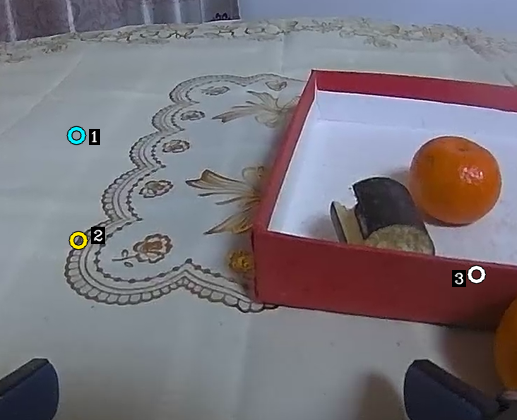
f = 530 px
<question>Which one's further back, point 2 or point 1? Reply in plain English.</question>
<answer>It would be point 1.</answer>
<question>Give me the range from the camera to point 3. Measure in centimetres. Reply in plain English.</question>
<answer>I'd say 16.5 cm.</answer>
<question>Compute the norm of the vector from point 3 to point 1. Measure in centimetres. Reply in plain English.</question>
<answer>27.4 cm or so.</answer>
